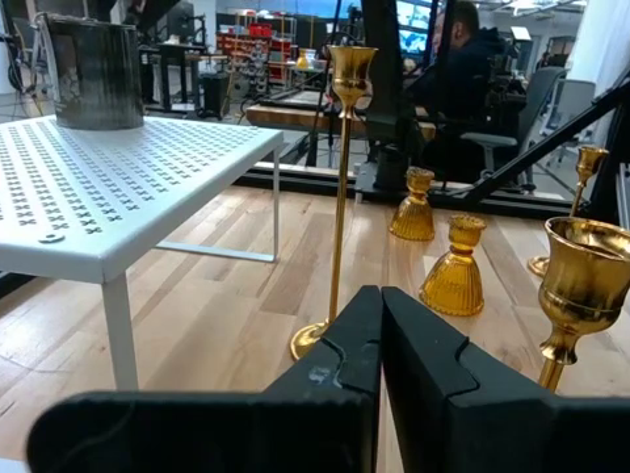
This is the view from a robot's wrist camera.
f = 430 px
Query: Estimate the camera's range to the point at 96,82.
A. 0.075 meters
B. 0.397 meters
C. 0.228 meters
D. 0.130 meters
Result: B
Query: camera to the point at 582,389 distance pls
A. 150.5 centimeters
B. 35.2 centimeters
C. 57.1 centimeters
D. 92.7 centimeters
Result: B
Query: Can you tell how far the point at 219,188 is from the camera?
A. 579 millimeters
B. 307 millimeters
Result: B
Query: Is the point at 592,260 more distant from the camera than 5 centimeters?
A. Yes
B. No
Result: A
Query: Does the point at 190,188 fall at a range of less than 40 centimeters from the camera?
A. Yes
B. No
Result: A
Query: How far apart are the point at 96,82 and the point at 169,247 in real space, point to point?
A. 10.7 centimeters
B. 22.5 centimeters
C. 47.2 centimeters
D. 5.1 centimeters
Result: B
